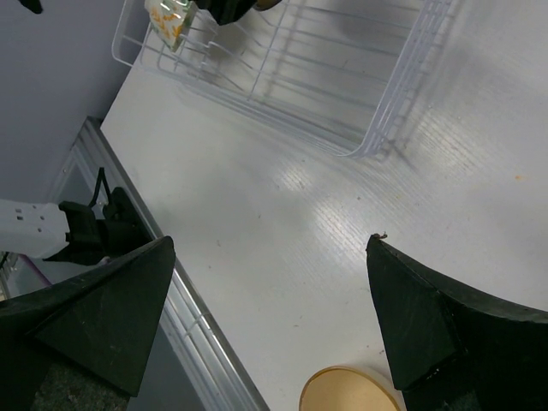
On which side, left or right, of the fingers is the tan bowl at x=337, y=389? Answer in a sentence.
To center on the tan bowl, the arm must translate right.
